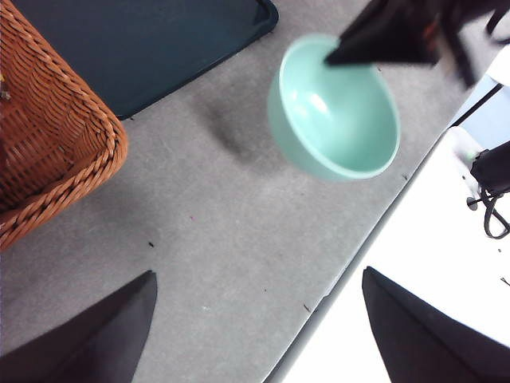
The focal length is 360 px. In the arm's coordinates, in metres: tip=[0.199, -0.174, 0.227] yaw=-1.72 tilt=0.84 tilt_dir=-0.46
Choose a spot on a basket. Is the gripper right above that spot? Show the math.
Basket: at (49, 136)
Spot straight below the gripper: (182, 326)
Error right in the picture: about -0.126 m
Error up in the picture: about 0.144 m
Picture right, in the arm's axes = (cos(yaw), sin(yaw)) = (cos(-1.72), sin(-1.72)) = (-0.149, -0.989)
Picture up, in the arm's axes = (-sin(yaw), cos(yaw)) = (0.989, -0.149)
Move = error right * picture right + error up * picture up = -0.126 * (-0.149, -0.989) + 0.144 * (0.989, -0.149) = (0.161, 0.103) m
New position = tip + move = (0.199, -0.174) + (0.161, 0.103) = (0.360, -0.071) m
Length of the move = sqrt(0.161^2 + 0.103^2) = 0.191 m
Lined up (within 0.02 m)? 0.191 >= 0.02, so no
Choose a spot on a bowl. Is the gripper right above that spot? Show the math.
Bowl: at (334, 108)
Spot straight below the gripper: (182, 326)
Error right in the picture: about 0.123 m
Error up in the picture: about 0.203 m
Picture right, in the arm's axes = (cos(yaw), sin(yaw)) = (cos(-1.72), sin(-1.72)) = (-0.149, -0.989)
Picture up, in the arm's axes = (-sin(yaw), cos(yaw)) = (0.989, -0.149)
Move = error right * picture right + error up * picture up = 0.123 * (-0.149, -0.989) + 0.203 * (0.989, -0.149) = (0.182, -0.152) m
New position = tip + move = (0.199, -0.174) + (0.182, -0.152) = (0.381, -0.326) m
Length of the move = sqrt(0.182^2 + (-0.152)^2) = 0.237 m
Lined up (within 0.02 m)? 0.237 >= 0.02, so no
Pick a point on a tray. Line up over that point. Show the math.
Tray: at (144, 41)
Spot straight below the gripper: (182, 326)
Error right in the picture: about -0.065 m
Error up in the picture: about 0.272 m
Picture right, in the arm's axes = (cos(yaw), sin(yaw)) = (cos(-1.72), sin(-1.72)) = (-0.149, -0.989)
Picture up, in the arm's axes = (-sin(yaw), cos(yaw)) = (0.989, -0.149)
Move = error right * picture right + error up * picture up = -0.065 * (-0.149, -0.989) + 0.272 * (0.989, -0.149) = (0.279, 0.024) m
New position = tip + move = (0.199, -0.174) + (0.279, 0.024) = (0.478, -0.150) m
Length of the move = sqrt(0.279^2 + 0.024^2) = 0.280 m
Lined up already (within 0.02 m)? 0.280 >= 0.02, so no
